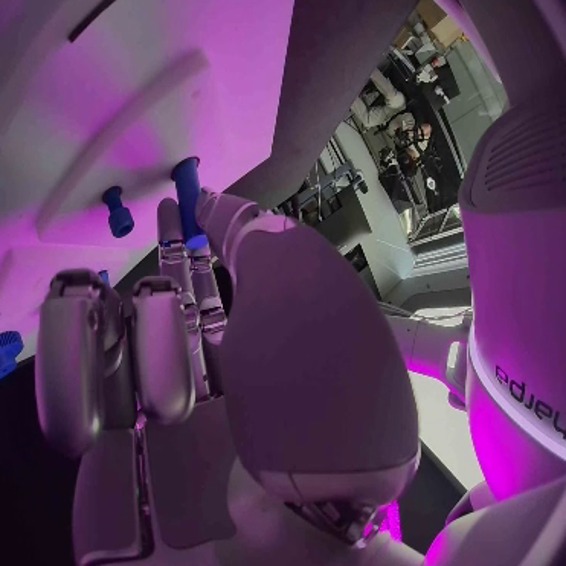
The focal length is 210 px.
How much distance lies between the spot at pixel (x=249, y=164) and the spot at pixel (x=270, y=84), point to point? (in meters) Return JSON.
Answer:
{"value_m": 0.096}
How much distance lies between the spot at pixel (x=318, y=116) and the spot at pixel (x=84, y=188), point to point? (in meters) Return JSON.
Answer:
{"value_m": 0.238}
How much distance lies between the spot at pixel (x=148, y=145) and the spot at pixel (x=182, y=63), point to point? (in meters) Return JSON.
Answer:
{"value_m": 0.036}
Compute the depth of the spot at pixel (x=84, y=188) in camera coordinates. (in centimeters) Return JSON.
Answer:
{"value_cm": 6.0}
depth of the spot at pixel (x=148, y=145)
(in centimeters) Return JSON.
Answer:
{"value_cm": 7.5}
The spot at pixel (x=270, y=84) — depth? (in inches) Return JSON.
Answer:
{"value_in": 4.3}
